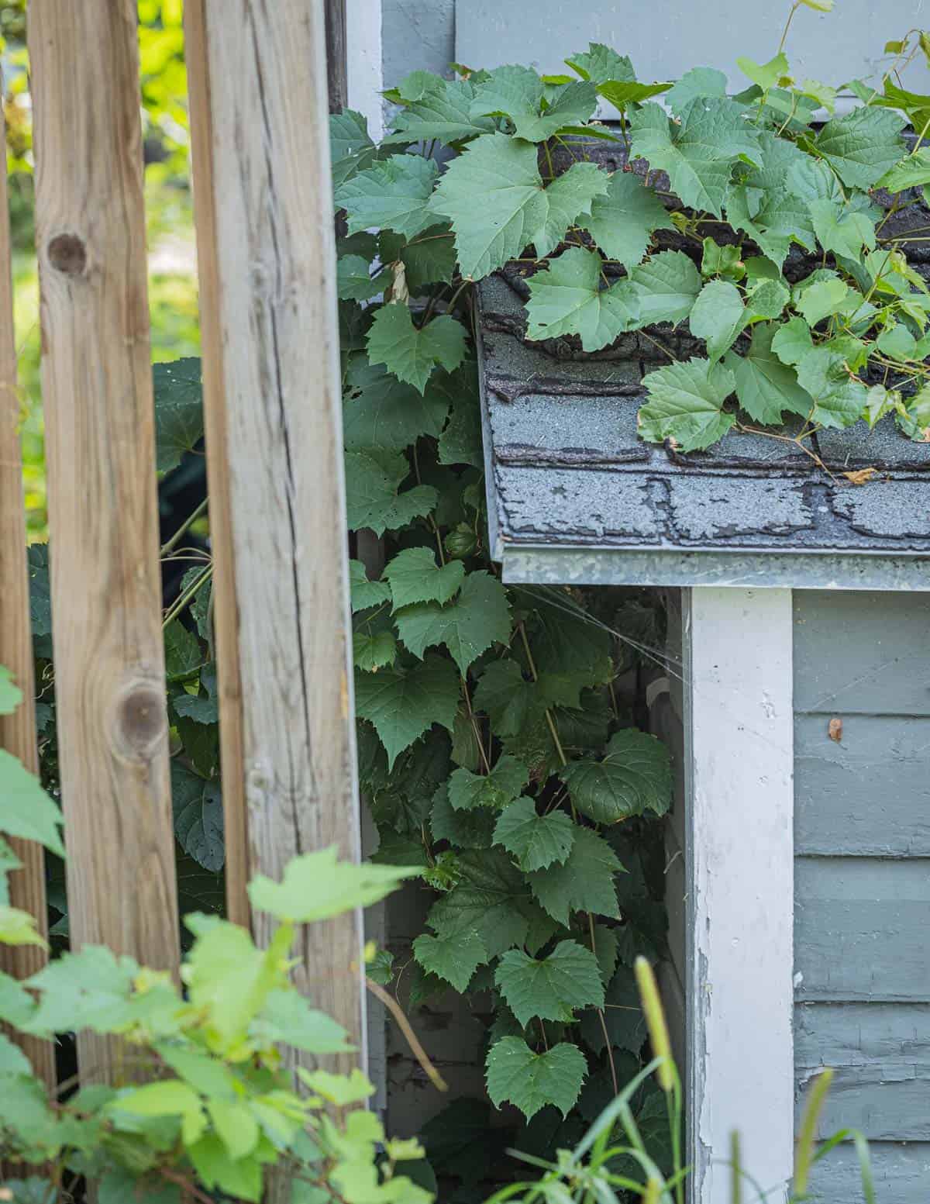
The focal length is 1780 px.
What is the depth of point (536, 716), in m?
1.79
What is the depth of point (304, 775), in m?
1.22
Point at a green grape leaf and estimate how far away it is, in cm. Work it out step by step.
Location: (509, 202)
Opposite edges: (431, 211), (607, 181)
Size in pixels = sqrt((607 - 431)^2 + (211 - 181)^2) = 179 px
Actual size ≈ 15.6 cm
Distance from the camera = focal length * actual size / size in pixels = 1780 * 15.6 / 179 = 155.1 cm
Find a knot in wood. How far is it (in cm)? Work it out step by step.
Location: (139, 722)
Opposite edges: (135, 760), (145, 681)
Size in pixels = sqrt((145 - 135)^2 + (760 - 681)^2) = 80 px
Actual size ≈ 5.4 cm
Distance from the camera = focal length * actual size / size in pixels = 1780 * 5.4 / 80 = 120.2 cm
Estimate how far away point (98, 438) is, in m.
1.21
